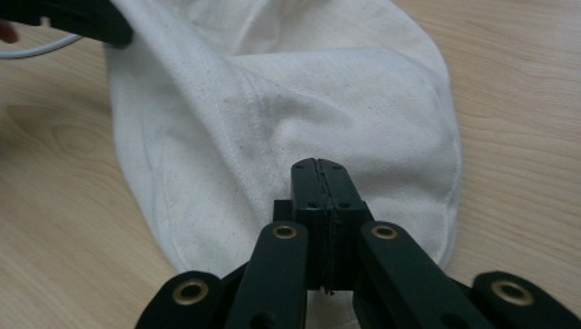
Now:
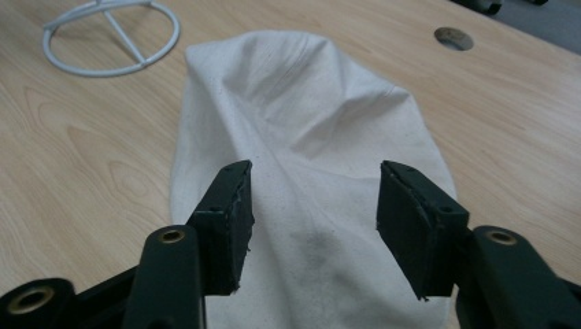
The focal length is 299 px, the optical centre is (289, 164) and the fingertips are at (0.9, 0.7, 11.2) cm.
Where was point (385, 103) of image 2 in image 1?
out of view
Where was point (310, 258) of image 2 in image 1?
[254, 127]
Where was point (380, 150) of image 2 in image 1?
[341, 36]
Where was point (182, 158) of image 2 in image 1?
[118, 102]
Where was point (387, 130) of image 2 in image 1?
[341, 12]
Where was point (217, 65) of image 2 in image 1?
out of view
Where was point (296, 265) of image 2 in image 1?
[240, 133]
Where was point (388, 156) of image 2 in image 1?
[353, 40]
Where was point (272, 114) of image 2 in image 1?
[198, 15]
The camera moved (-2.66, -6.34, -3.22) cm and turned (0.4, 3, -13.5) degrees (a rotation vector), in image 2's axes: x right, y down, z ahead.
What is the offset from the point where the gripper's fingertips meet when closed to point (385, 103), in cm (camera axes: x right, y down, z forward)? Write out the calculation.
Same point in image 1: out of view, so can't triangulate
Estimated depth: about 23.2 cm
Right of the camera = (x - centre x) * depth / focal length = (385 - 289) * 23.2 / 299 = 7.4 cm
Down from the camera = (y - centre y) * depth / focal length = (103 - 164) * 23.2 / 299 = -4.7 cm
Offset = (right, down, depth) - fingertips = (7.4, -4.7, 23.2) - (0.9, 0.7, 11.2) = (6.5, -5.4, 12.0) cm
Would closing now pinch that exact spot? no
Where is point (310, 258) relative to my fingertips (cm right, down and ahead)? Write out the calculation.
Same point in image 1: (254, 127)
Lens distortion: small
With the camera's turn undone = (254, 127) rotated by (-0.4, -3, 13.5) degrees = (248, 120)
Disparity in y = 120 - 258 = -138 px
Pixels from centre = 120 - 164 = -44 px
Depth = (focal length * move down - pixels from centre * move ahead) / disparity = (299 * (-6.34) - (-44) * (-3.22)) / (-138) = (-1895.66 - 141.68) / (-138) = -2037.34 / (-138) = 14.8 cm
Right of the camera = (x - centre x) * depth / focal length = (310 - 289) * 14.8 / 299 = 1.0 cm
Down from the camera = (y - centre y) * depth / focal length = (258 - 164) * 14.8 / 299 = 4.7 cm
Offset = (right, down, depth) - fingertips = (1.0, 4.7, 14.8) - (0.9, 0.7, 11.2) = (0.1, 4.0, 3.6) cm
Would closing now pinch that exact spot? no
